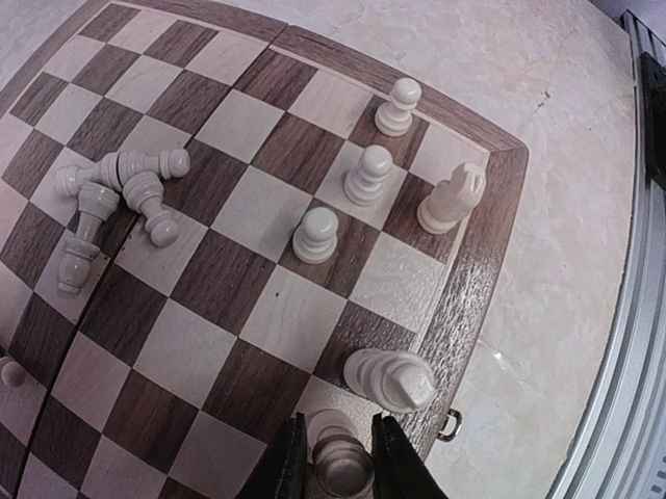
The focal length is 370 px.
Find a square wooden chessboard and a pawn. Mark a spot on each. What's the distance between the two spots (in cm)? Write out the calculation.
Square wooden chessboard: at (193, 343), depth: about 12.3 cm
Pawn: at (364, 181), depth: about 13.4 cm
Offset across the image: about 8.6 cm
Depth offset = 13.4 - 12.3 = 1.1 cm
Distance = sqrt(offset across the image^2 + depth offset^2) = sqrt(8.6^2 + 1.1^2) = 8.7 cm
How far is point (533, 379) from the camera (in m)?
0.162
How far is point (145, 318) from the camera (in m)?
0.122
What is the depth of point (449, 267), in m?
0.145
